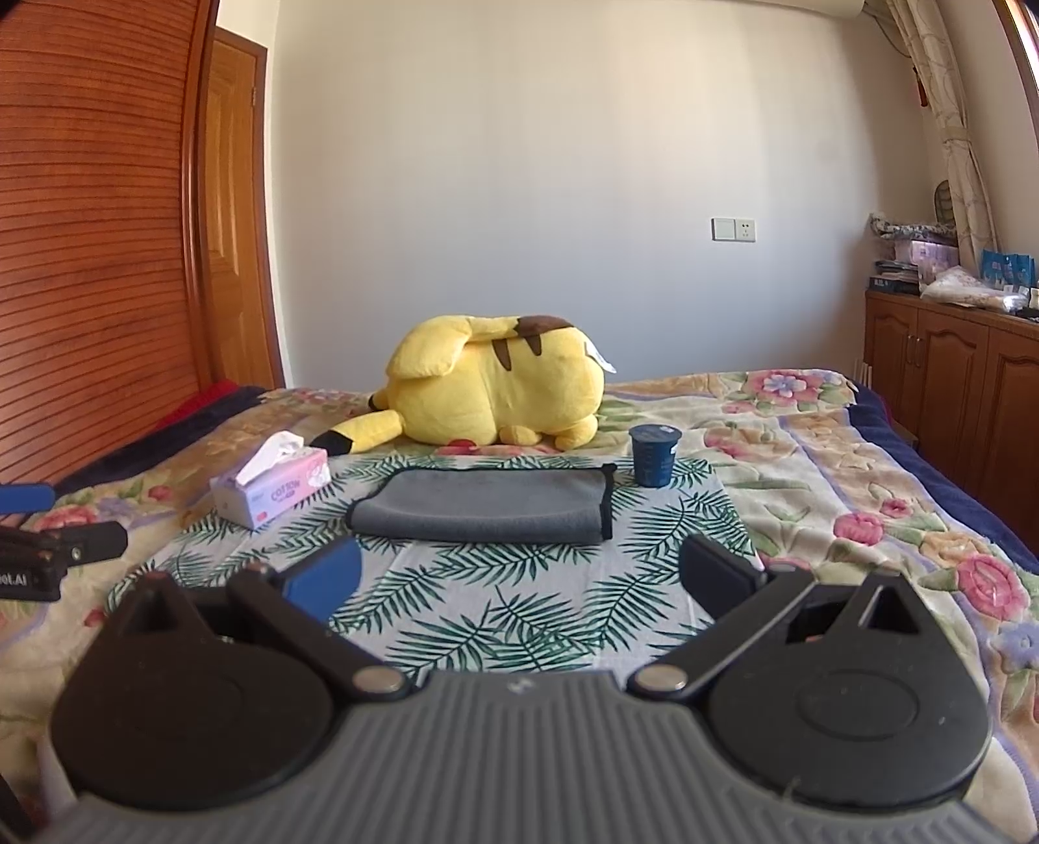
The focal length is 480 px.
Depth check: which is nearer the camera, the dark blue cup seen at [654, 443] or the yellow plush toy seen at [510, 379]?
dark blue cup
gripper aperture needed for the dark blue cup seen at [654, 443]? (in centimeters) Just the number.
5.3
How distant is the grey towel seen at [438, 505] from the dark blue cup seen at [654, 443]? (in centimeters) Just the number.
27.0
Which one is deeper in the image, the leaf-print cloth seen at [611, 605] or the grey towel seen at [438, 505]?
grey towel
